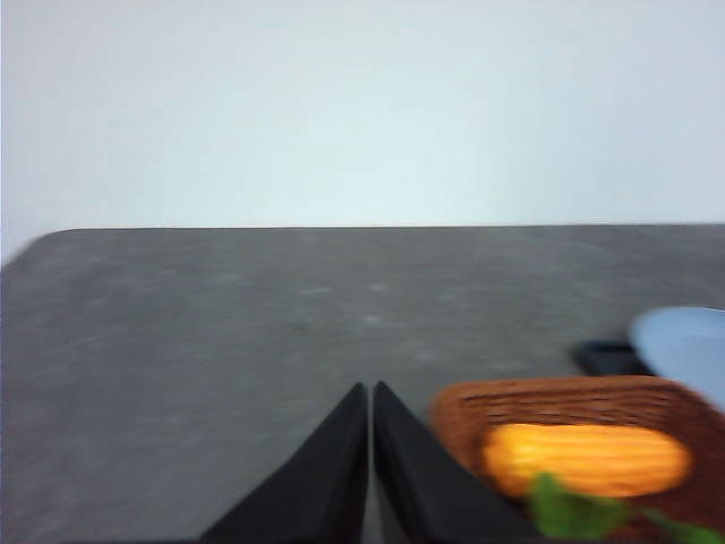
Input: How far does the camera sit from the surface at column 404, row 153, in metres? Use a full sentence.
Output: Along the camera's viewing axis, the surface at column 404, row 153 is 0.769 metres out.
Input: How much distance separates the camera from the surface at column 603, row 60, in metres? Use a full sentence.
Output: From the lens, the surface at column 603, row 60 is about 0.751 metres away.
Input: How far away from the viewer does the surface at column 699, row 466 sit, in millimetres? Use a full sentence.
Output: In camera coordinates, the surface at column 699, row 466 has a depth of 343 millimetres.
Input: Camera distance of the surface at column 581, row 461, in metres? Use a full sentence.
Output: Relative to the camera, the surface at column 581, row 461 sits at a depth of 0.313 metres.
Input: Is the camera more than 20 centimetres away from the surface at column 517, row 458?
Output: Yes
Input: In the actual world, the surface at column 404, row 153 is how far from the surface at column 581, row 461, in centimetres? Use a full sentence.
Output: distance from the surface at column 404, row 153 to the surface at column 581, row 461 is roughly 54.8 centimetres
